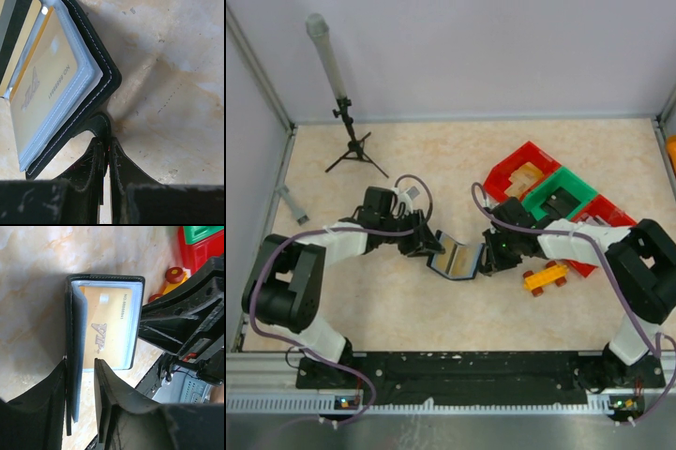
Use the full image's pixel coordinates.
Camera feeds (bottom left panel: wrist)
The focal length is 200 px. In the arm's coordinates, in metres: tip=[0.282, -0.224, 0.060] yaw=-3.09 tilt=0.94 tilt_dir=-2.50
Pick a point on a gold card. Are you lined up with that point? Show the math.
Gold card: at (108, 326)
Where the gripper would land, going straight down: (42, 345)
Error right in the picture ≈ 0.059 m
Error up in the picture ≈ 0.009 m
Picture right, in the arm's axes = (cos(yaw), sin(yaw)) = (cos(-3.09), sin(-3.09)) = (-0.999, -0.052)
Picture up, in the arm's axes = (-sin(yaw), cos(yaw)) = (0.052, -0.999)
Move = error right · picture right + error up · picture up = 0.059 · (-0.999, -0.052) + 0.009 · (0.052, -0.999) = (-0.058, -0.012) m
New position = tip + move = (0.282, -0.224) + (-0.058, -0.012) = (0.224, -0.236) m
Distance to move = √((-0.058)² + (-0.012)²) = 0.059 m
Lined up (within 0.02 m)? 0.059 ≥ 0.02, so no
